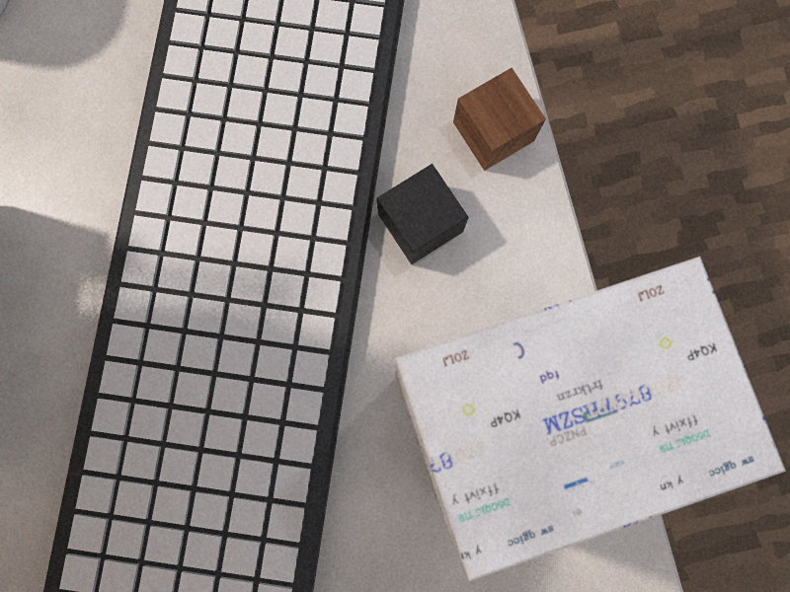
Operator: Planning a pinch grasp on the block at (498, 118): how wide is it, in cm? Leave out the unit.
Robot: 4.2
Operator: How much distance separates the camera from the block at (498, 118), in cm? Leave out the unit.
Robot: 37.1
Operator: how far away is the keyboard at (230, 301) from the camera in this shot
I need it in cm. Leave out the unit.
Robot: 37.7
